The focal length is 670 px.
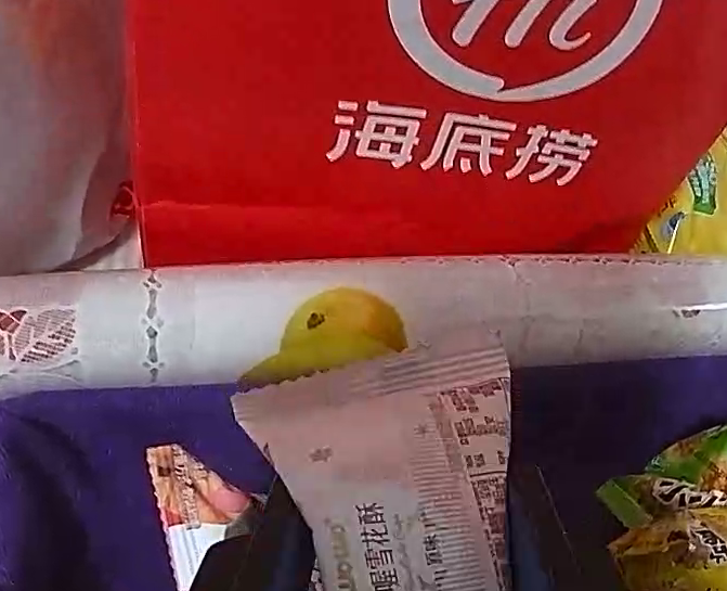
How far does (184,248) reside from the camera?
0.813 ft

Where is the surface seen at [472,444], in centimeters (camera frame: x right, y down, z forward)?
(1.9, 2.6, 11.3)

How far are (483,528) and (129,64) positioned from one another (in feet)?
0.519

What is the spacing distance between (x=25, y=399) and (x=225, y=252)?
0.315 feet

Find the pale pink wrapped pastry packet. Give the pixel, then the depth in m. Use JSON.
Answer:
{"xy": [409, 539], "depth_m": 0.103}

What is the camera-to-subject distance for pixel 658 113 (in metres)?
0.219

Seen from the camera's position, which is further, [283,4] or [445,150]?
[445,150]

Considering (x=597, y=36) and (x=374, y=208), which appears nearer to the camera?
(x=597, y=36)

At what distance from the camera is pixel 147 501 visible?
0.202 metres

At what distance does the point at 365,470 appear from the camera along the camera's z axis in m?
0.108

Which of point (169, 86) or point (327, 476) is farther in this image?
point (169, 86)

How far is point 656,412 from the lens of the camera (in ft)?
0.851

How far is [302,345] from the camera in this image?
0.671ft

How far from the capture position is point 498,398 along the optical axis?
120 millimetres

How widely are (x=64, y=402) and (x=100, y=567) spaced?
5.4cm

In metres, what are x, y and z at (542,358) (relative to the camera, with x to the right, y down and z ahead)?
(0.065, 0.023, 0.235)

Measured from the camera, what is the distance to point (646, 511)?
241 millimetres

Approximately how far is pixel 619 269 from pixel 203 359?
156mm
